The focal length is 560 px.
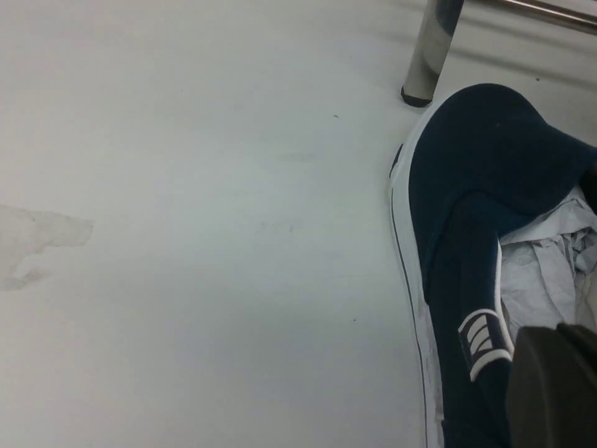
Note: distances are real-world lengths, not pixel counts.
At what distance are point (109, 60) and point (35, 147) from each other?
0.305 ft

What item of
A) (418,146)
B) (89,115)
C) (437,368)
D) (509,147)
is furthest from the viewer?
(89,115)

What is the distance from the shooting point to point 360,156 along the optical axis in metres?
0.336

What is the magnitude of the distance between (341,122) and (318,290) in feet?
0.446

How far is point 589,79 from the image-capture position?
44.5cm

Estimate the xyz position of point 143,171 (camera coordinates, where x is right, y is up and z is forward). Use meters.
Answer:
(-0.080, 0.027, 0.301)

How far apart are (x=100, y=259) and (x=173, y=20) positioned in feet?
0.746

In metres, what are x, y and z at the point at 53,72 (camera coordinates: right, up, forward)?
(-0.146, 0.091, 0.350)

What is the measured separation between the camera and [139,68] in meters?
0.367

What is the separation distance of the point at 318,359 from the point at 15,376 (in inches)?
4.49

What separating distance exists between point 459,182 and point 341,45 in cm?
21.5

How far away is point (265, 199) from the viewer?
11.79 inches

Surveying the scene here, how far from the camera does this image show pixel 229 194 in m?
0.298

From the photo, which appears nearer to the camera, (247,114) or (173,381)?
(173,381)

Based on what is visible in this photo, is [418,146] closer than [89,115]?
Yes

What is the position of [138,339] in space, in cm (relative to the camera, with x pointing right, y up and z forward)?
(-6.4, -4.7, 23.2)

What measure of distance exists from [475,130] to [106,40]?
252 mm

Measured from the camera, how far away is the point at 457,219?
23.7 centimetres

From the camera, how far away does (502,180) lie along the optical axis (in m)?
0.235

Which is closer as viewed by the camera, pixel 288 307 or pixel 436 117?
pixel 288 307

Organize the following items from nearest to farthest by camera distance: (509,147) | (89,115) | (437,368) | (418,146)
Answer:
(437,368), (509,147), (418,146), (89,115)

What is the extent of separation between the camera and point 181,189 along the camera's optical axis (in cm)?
29.6

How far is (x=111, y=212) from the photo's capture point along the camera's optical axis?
0.277 meters
